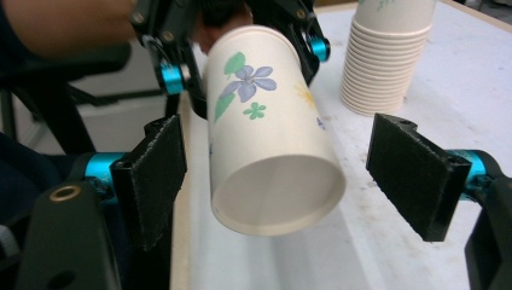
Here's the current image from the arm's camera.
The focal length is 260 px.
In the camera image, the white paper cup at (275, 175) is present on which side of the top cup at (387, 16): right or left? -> left
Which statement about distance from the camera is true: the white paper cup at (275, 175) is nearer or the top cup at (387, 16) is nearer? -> the white paper cup is nearer
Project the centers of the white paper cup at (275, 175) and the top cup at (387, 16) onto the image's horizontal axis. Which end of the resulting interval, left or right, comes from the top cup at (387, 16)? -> right
